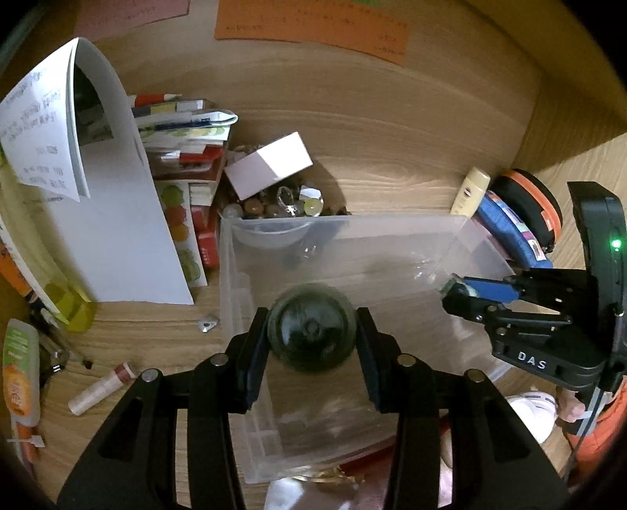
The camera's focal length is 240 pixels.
1. Find the distance between point <154, 76> and the camera.
Approx. 15.3 cm
2. In this image, which is closer: point <338, 426> or the dark green bottle near <312, 327>?
The dark green bottle near <312, 327>
3. point <471, 336> vs point <418, 383>, which is further away
Point <471, 336>
